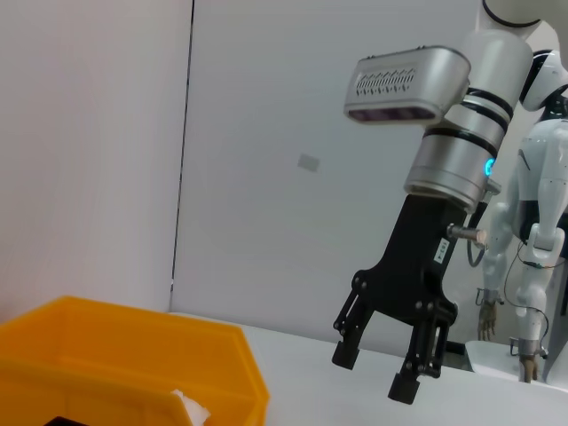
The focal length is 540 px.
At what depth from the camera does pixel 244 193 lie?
2.601 feet

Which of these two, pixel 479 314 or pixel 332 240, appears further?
pixel 479 314

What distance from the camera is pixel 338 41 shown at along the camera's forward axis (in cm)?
74.0

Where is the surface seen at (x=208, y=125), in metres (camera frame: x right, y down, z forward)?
(-0.103, -0.132, 0.793)

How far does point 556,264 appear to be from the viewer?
5.850 feet

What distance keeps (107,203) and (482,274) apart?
220.4cm

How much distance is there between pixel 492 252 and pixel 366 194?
174.0 cm

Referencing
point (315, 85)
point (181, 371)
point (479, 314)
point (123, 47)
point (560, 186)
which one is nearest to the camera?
point (181, 371)

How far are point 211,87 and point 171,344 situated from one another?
42.2 cm

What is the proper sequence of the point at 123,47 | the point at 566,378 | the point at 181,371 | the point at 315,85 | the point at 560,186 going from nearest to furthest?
the point at 181,371
the point at 123,47
the point at 315,85
the point at 560,186
the point at 566,378

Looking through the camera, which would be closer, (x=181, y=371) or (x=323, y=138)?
(x=181, y=371)

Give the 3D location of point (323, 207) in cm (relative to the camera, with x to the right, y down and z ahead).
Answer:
(6.5, -1.2, 77.1)

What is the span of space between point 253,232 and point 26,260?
0.34 m

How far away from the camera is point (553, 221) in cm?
172.6

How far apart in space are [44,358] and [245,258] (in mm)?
357

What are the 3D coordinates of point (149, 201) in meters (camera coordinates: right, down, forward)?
(-0.174, -0.018, 0.732)

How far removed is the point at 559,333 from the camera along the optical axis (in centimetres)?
194.8

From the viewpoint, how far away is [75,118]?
56.2cm

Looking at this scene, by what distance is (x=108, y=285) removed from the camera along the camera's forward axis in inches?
26.21

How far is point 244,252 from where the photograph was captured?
31.57 inches

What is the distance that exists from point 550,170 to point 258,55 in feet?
4.38

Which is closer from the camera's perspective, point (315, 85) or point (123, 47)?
point (123, 47)

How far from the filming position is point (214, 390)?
1.587 feet
